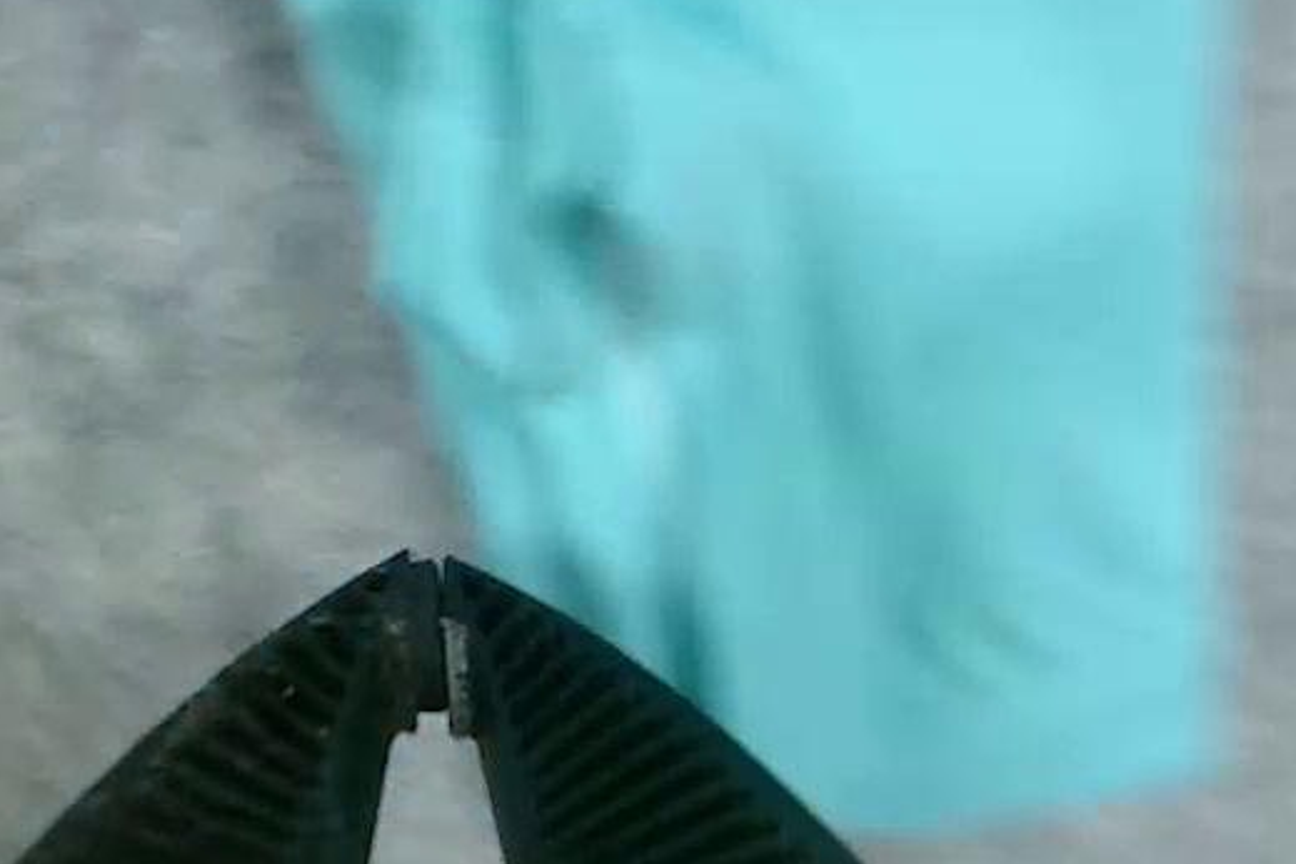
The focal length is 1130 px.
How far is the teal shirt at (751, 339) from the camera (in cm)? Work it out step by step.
True span ≈ 13.0 cm
Endpoints: (408, 339), (1219, 339)
Apparent span = 1219 − 408 = 811 px
Depth = focal length × true span / apparent span = 1130 × 13.0 / 811 = 18.1 cm
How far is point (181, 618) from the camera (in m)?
0.18
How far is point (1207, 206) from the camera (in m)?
0.17
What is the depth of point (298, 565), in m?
0.18
